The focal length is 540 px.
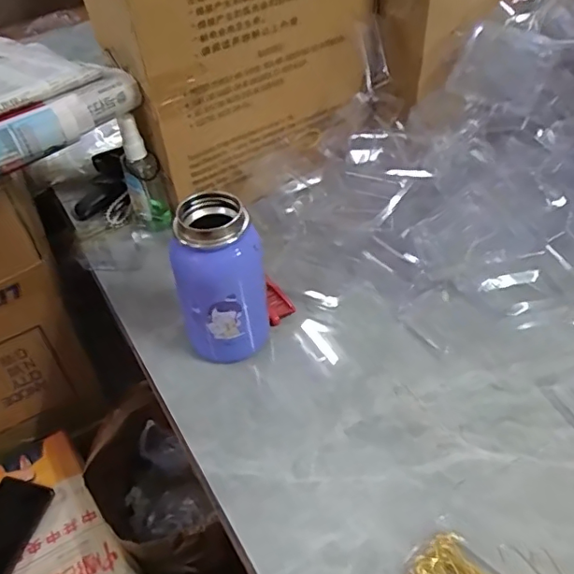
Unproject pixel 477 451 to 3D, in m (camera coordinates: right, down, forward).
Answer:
(0.144, 0.125, 0.415)

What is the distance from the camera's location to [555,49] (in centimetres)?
58.5

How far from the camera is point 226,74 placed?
0.571 metres

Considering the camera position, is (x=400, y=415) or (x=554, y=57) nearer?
(x=400, y=415)

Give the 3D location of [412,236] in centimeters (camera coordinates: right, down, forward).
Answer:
(12.5, -5.0, 55.4)

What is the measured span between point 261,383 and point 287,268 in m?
0.145

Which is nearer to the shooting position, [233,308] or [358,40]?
[233,308]

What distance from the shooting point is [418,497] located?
391 millimetres

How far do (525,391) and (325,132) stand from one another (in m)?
0.384

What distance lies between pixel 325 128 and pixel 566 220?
0.289m

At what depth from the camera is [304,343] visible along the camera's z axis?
0.505 meters

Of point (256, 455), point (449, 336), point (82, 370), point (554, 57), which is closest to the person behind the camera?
point (256, 455)

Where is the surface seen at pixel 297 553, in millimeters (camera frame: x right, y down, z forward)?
(7, 183, 363)

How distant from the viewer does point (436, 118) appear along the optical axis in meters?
0.665

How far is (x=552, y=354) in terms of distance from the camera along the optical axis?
480mm

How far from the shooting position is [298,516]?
1.256ft

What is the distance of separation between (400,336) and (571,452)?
0.163 meters

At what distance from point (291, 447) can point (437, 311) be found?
195mm

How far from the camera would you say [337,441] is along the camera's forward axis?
1.406 ft

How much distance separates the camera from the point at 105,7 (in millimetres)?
513

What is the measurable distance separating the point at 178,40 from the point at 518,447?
1.528 ft

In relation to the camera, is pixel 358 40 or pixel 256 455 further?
pixel 358 40

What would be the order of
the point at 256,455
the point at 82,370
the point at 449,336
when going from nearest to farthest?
the point at 256,455 → the point at 449,336 → the point at 82,370
